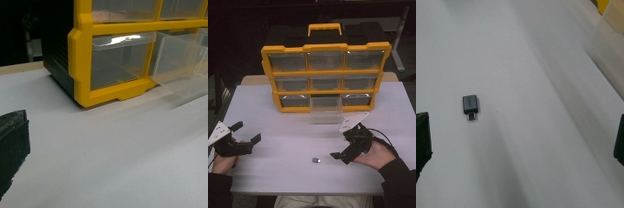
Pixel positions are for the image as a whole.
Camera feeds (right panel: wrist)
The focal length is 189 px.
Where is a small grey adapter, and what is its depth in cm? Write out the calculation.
Position in the image: (469, 105)
Opposite edges: (469, 95), (471, 120)
Span in the image = √((471 - 469)² + (120 - 95)²) = 25 px
Actual span ≈ 2.7 cm
Distance = focal length × actual span / span in the image = 189 × 2.7 / 25 = 20.4 cm
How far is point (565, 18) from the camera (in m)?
0.259
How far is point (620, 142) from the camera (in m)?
0.086
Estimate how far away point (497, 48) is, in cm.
23.6
